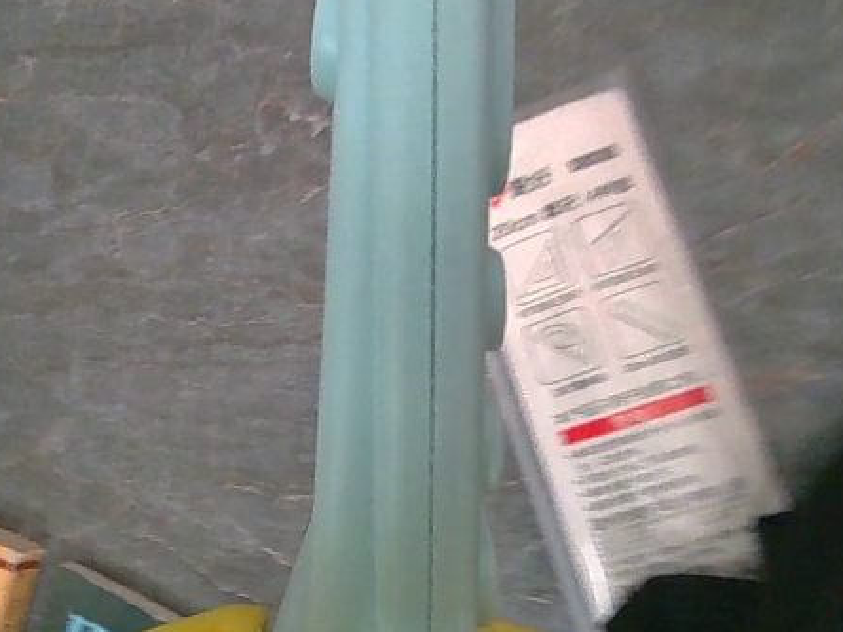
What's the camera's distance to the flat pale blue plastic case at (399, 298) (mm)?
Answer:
60 millimeters
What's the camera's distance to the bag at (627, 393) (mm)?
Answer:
271 millimeters
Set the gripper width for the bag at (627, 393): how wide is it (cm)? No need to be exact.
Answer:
8 centimeters
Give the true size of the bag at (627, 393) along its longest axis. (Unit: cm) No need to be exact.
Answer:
18 centimeters
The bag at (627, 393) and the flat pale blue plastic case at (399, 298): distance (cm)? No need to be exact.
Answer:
23 centimeters
